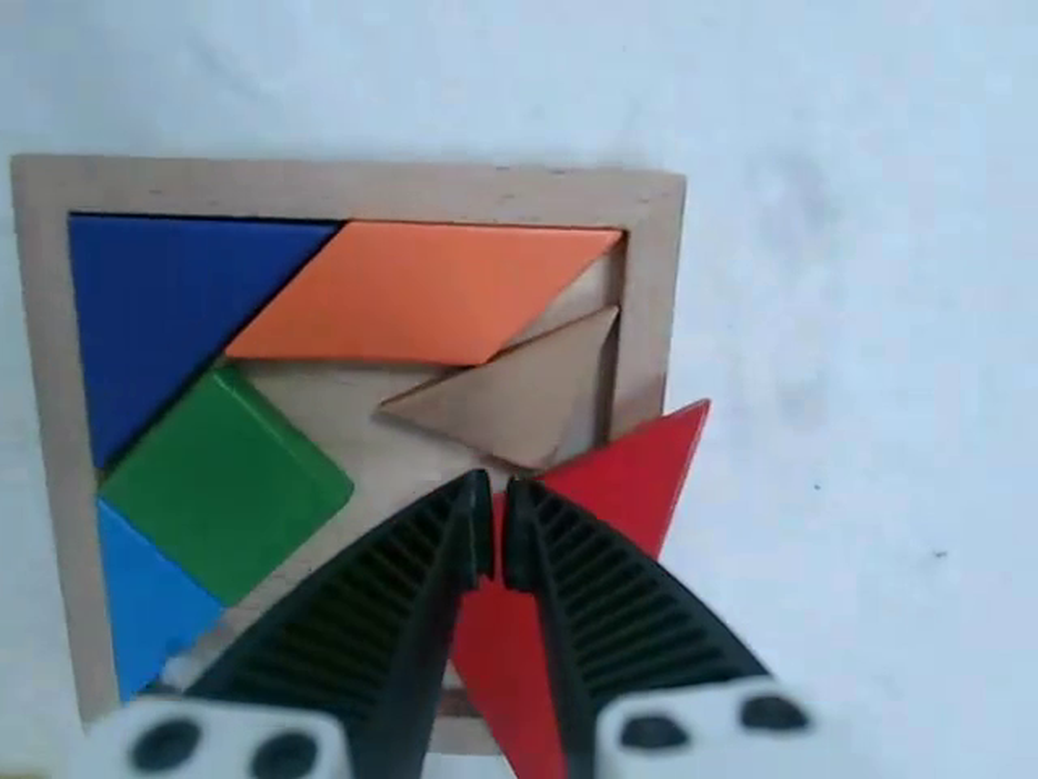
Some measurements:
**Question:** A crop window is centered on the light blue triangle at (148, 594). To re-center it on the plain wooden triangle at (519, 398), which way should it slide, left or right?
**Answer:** right

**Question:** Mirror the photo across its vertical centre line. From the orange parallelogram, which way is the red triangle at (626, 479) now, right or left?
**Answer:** left

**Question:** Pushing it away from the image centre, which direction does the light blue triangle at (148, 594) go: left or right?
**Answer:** left

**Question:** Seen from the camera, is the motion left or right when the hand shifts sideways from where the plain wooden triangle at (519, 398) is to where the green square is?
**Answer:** left

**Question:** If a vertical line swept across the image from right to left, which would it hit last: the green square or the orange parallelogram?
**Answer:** the green square

